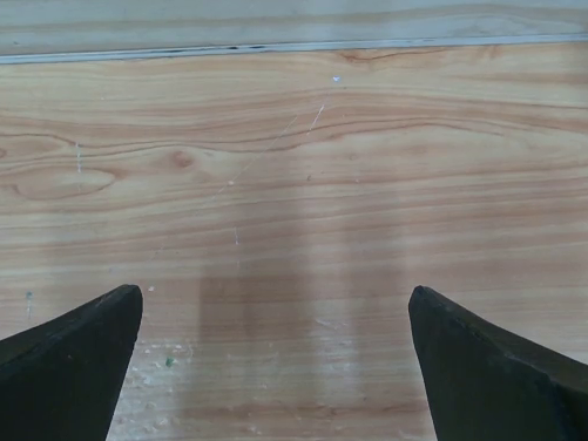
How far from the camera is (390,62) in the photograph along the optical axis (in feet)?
0.747

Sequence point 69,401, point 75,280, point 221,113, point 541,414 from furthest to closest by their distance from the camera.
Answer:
point 221,113, point 75,280, point 69,401, point 541,414

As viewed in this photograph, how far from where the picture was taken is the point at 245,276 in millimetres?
198

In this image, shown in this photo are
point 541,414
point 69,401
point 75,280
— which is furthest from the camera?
point 75,280

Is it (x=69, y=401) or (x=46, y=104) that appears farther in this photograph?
(x=46, y=104)

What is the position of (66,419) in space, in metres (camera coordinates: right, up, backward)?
(-0.051, -0.045, -0.099)

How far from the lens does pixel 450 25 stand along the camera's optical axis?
0.215 meters

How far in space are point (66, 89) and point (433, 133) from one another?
17.5cm

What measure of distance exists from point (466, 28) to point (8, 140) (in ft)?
0.721

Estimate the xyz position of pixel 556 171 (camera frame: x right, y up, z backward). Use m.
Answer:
(0.125, 0.023, -0.217)

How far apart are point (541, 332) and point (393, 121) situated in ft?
0.382

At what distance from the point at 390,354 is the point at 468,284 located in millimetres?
48

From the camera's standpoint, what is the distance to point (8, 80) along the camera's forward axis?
0.709 feet

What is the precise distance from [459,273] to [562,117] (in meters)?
0.097

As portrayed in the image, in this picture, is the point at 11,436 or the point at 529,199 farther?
the point at 529,199

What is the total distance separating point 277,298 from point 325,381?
0.040m

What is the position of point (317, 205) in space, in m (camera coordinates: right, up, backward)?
(0.011, 0.006, -0.207)

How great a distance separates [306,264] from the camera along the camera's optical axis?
20.1cm

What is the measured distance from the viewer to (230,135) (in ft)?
0.703

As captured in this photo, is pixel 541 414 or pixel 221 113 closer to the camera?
pixel 541 414

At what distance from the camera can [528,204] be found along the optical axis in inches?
8.35

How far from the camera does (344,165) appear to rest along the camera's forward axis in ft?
0.699

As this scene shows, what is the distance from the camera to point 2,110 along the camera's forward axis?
0.697 feet
